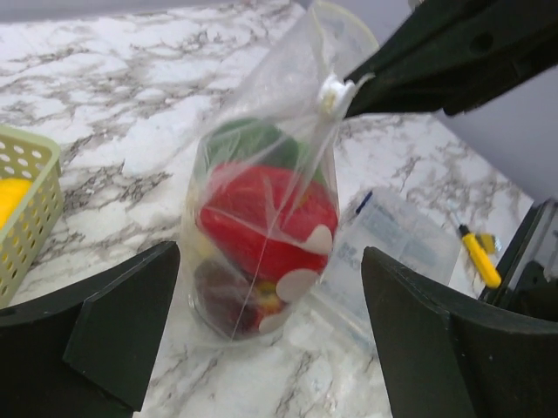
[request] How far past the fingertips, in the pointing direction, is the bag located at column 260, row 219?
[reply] roughly 3.7cm
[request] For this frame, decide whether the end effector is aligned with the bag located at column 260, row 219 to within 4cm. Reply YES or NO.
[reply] YES
